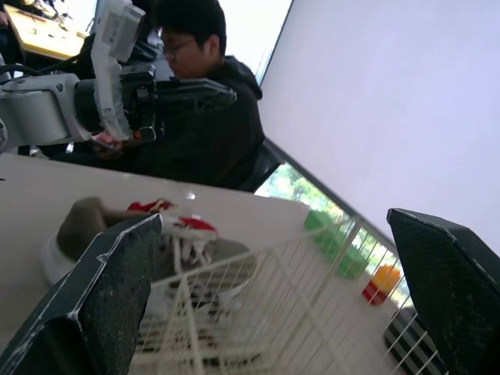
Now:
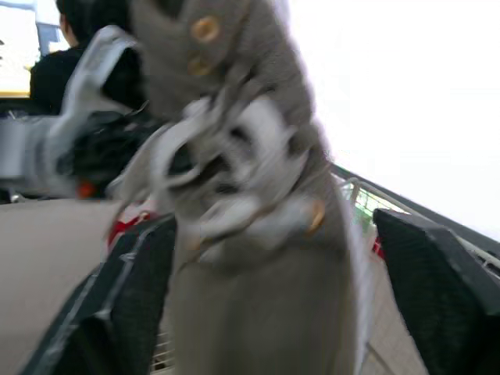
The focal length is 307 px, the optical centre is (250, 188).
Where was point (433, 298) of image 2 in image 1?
on the gripper
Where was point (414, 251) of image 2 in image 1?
on the gripper
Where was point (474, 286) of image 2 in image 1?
on the gripper
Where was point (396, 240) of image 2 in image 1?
on the gripper
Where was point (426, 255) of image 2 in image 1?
on the gripper
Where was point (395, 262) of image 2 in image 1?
on the gripper
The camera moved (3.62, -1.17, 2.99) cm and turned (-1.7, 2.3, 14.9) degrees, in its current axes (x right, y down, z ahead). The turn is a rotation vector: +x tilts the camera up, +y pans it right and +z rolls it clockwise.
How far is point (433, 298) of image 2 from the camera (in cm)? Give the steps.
Match in image 1: it moves with the camera, so can't triangulate
Depth by eye ≈ 7.0 cm
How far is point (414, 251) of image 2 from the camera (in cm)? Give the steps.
Match in image 1: it moves with the camera, so can't triangulate
Depth by eye ≈ 7.9 cm
